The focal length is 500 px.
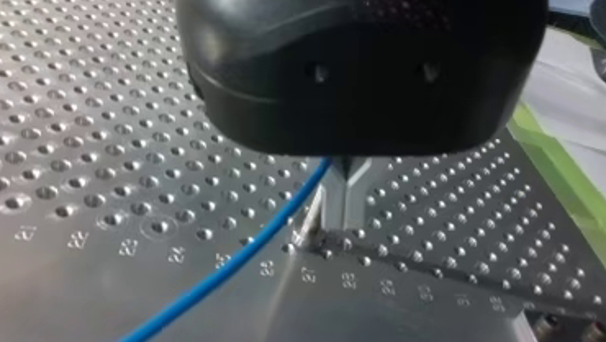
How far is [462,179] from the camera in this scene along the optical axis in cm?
34.0

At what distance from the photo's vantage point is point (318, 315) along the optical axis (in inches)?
8.32

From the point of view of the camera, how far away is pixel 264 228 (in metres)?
0.240

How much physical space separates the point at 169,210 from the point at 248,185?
4.8 cm

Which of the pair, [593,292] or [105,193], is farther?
[593,292]

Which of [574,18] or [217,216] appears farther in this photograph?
[574,18]

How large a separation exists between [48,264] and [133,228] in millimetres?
38

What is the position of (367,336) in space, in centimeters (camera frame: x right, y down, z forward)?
(2.8, 7.1, 21.0)

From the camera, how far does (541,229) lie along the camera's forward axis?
1.044 feet

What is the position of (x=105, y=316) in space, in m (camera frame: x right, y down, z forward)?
(-0.073, 0.054, 0.182)

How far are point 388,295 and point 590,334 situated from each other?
0.340 ft

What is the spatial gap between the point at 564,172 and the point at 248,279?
0.295m

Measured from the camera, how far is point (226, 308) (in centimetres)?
20.0

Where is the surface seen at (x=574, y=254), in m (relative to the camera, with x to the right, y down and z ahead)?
(0.167, 0.052, 0.306)

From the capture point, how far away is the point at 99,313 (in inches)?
7.19

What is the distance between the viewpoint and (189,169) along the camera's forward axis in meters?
0.264

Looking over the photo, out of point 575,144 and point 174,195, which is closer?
point 174,195

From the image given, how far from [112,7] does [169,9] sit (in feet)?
0.156

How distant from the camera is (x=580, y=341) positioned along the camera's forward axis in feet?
0.782

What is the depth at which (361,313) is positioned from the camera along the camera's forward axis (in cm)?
21.9

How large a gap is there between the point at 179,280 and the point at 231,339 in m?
0.034

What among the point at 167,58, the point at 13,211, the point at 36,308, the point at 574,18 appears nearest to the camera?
the point at 36,308

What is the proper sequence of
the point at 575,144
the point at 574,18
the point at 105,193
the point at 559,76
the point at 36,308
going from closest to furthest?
the point at 36,308
the point at 105,193
the point at 575,144
the point at 559,76
the point at 574,18
